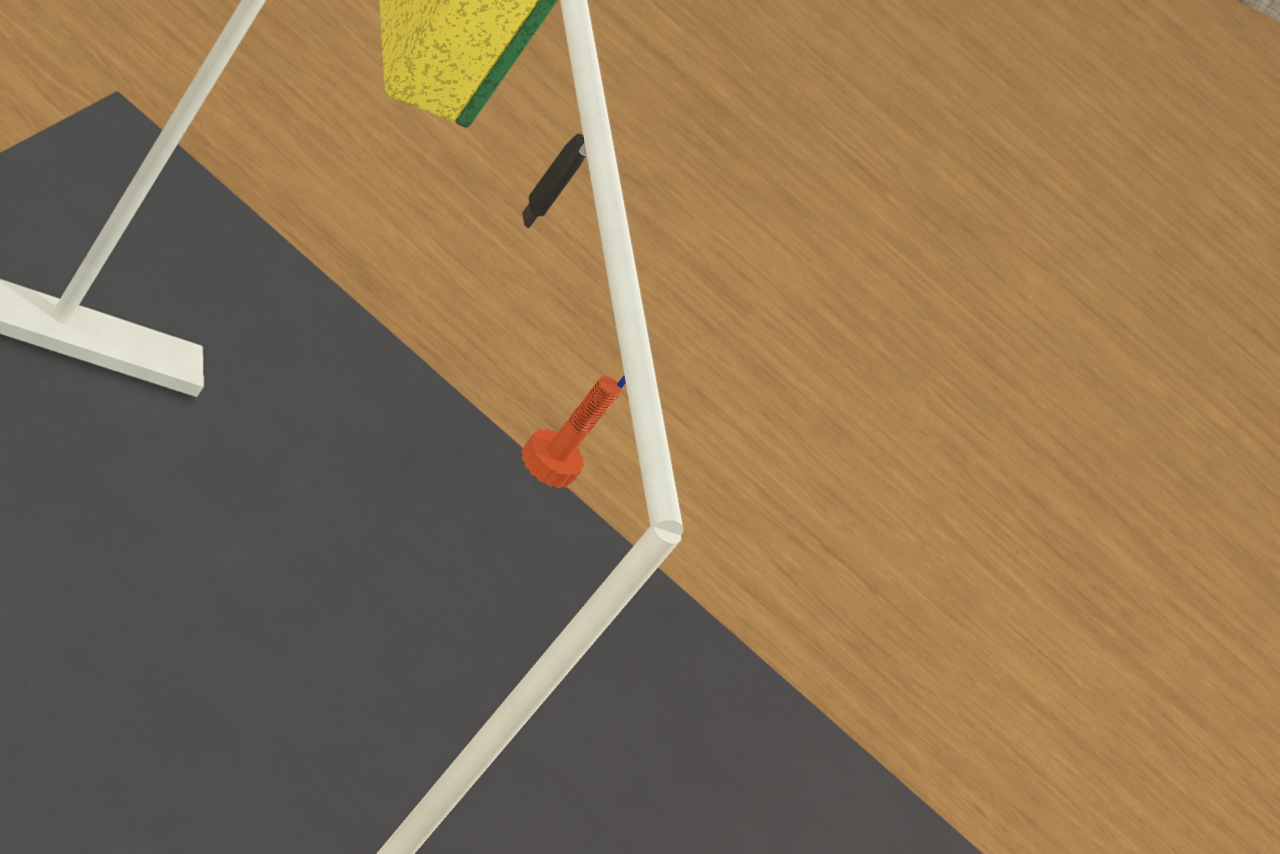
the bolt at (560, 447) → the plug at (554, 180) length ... 0.12 meters
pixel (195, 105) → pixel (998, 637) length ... 1.70 meters
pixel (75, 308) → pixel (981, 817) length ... 1.46 meters
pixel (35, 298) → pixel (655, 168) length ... 1.76 meters
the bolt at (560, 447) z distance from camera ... 0.90 meters
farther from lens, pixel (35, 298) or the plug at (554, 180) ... Pixel (35, 298)
